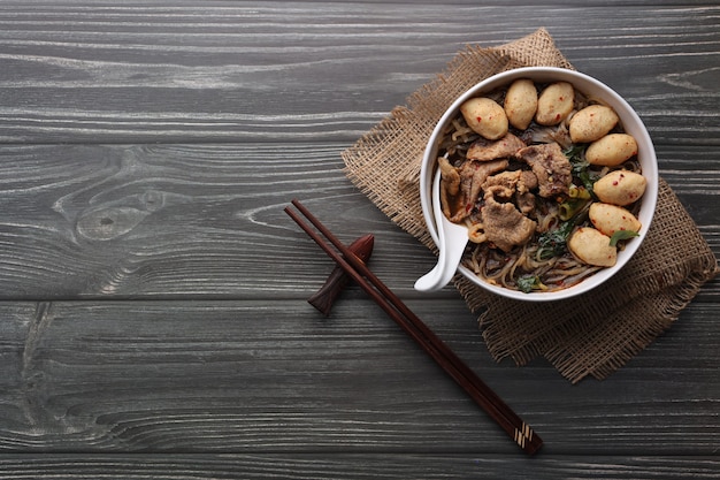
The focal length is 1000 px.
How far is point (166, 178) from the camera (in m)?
0.71
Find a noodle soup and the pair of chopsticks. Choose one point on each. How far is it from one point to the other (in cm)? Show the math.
Noodle soup: pixel (543, 181), depth ≈ 62.5 cm
Pair of chopsticks: pixel (419, 332), depth ≈ 68.3 cm
Gap across the image ≈ 12.4 cm
Depth gap = 68.3 - 62.5 = 5.8 cm
Total distance = sqrt(gap across the image^2 + depth gap^2) = sqrt(12.4^2 + 5.8^2) = 13.7 cm
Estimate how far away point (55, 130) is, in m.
0.71
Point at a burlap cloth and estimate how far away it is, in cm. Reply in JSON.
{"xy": [525, 322], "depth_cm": 68.1}
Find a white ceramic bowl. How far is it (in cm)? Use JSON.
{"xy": [588, 90], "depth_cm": 63.0}
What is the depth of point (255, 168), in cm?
70.4
